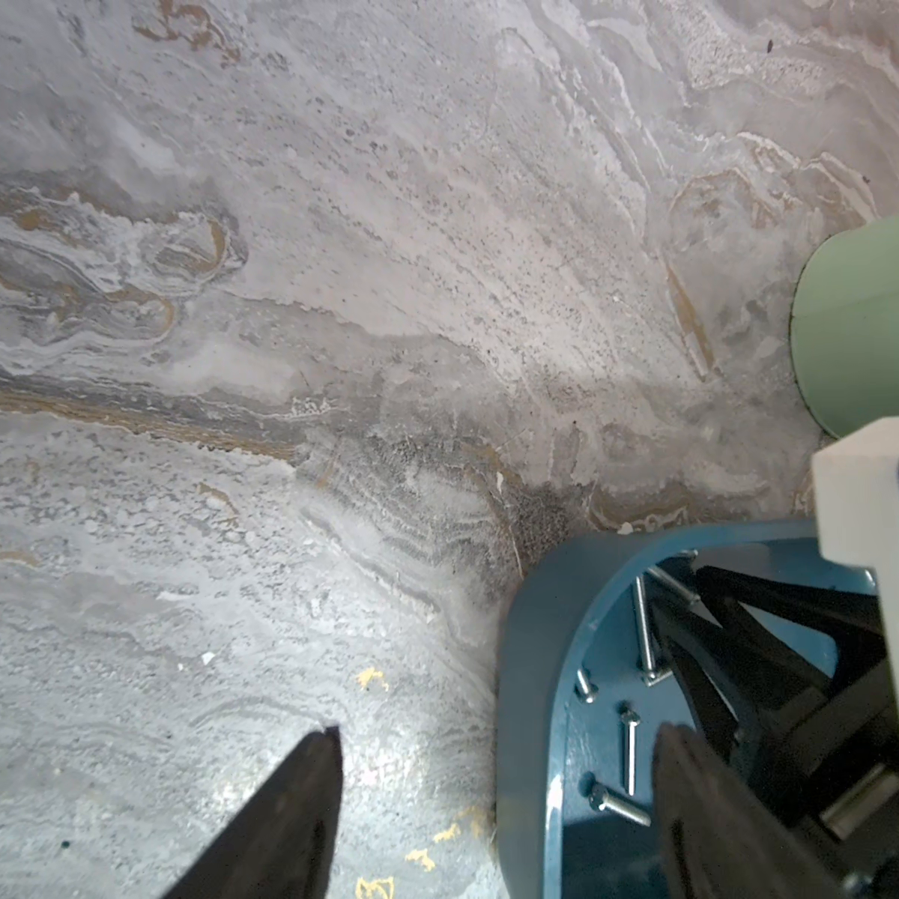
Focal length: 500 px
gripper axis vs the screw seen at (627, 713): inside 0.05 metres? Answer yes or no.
No

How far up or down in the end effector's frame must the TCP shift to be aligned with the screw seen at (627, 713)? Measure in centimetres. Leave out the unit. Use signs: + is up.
-9.6

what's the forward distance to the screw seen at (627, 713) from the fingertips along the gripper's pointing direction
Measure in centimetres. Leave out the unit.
8.1

